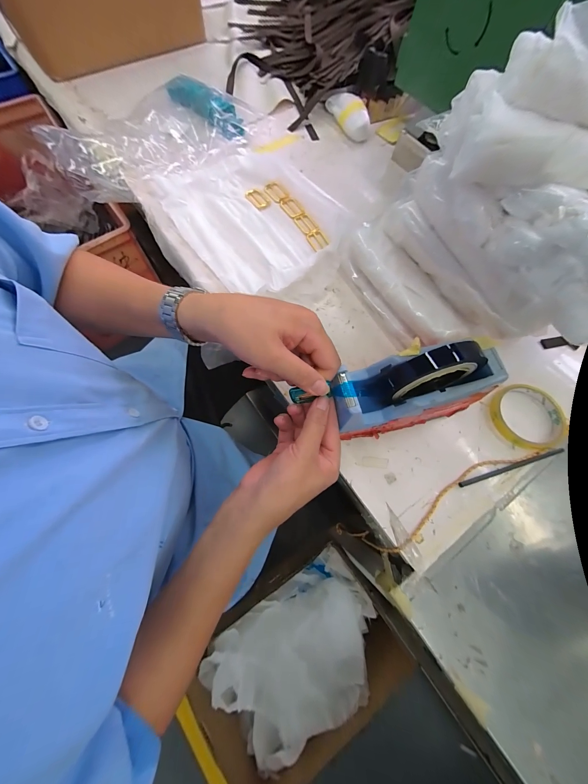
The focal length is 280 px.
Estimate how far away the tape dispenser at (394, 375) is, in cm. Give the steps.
Edges: (336, 408), (504, 366)
True span ≈ 20.4 cm
Apparent span = √((504 - 336)² + (408 - 366)²) = 173 px
Distance from the camera = focal length · true span / apparent span = 280 · 20.4 / 173 = 33.0 cm
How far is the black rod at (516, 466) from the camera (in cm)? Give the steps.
Edges: (458, 485), (563, 448)
True span ≈ 14.2 cm
Apparent span = √((563 - 458)² + (485 - 448)²) = 111 px
Distance from the camera = focal length · true span / apparent span = 280 · 14.2 / 111 = 35.8 cm
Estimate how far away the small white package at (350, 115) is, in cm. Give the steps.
Edges: (332, 95), (366, 141)
True span ≈ 11.8 cm
Apparent span = √((366 - 332)² + (141 - 95)²) = 57 px
Distance from the camera = focal length · true span / apparent span = 280 · 11.8 / 57 = 58.0 cm
